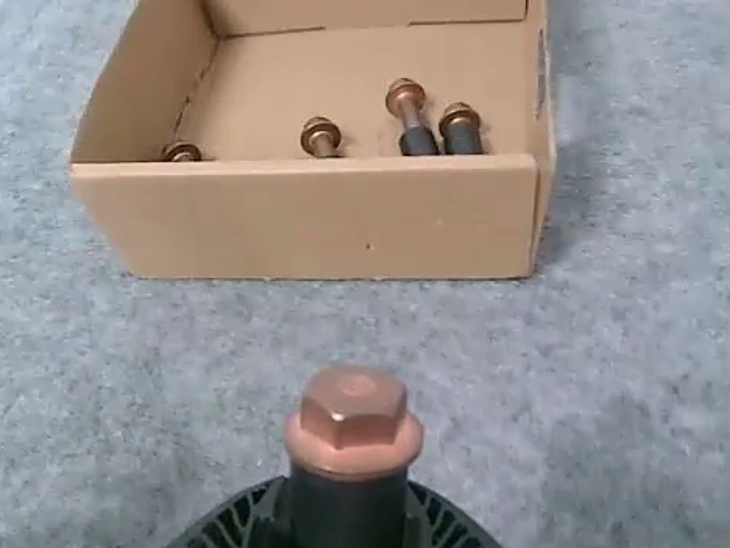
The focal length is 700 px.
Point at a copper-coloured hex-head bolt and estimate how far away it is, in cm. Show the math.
Pixel: (318, 133)
Opposite edges: (300, 137), (340, 137)
Span in the image = 340 - 300 = 40 px
True span ≈ 2.0 cm
Depth = focal length × true span / span in the image = 700 × 2.0 / 40 = 35.0 cm
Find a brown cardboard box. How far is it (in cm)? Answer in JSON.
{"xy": [225, 77], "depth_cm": 40.1}
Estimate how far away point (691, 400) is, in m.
0.273
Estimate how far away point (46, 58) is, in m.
0.434
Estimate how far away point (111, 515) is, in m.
0.278
